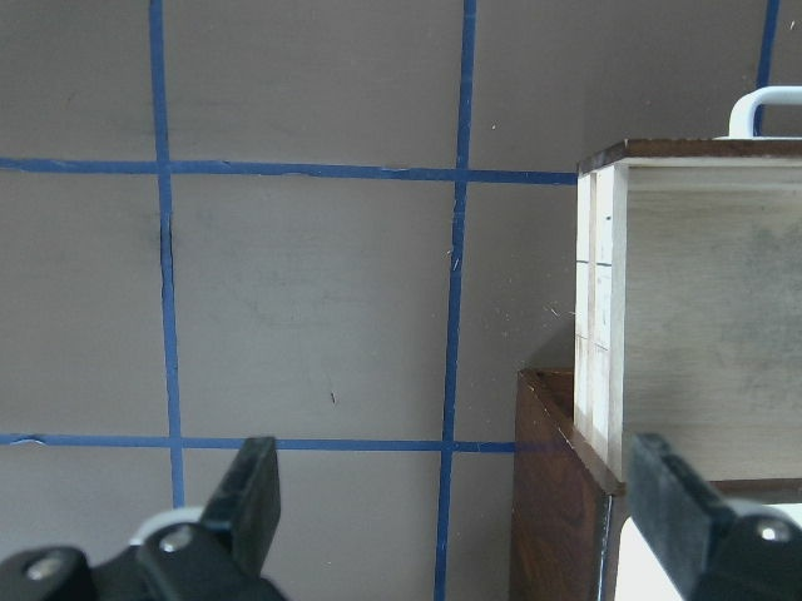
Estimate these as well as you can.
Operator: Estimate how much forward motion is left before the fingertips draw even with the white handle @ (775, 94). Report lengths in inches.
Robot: 8.1 in
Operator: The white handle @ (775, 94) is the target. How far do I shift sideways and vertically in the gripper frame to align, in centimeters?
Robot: right: 19.2 cm / up: 11.7 cm
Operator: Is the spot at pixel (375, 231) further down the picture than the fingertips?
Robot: no
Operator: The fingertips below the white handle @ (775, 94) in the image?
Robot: yes
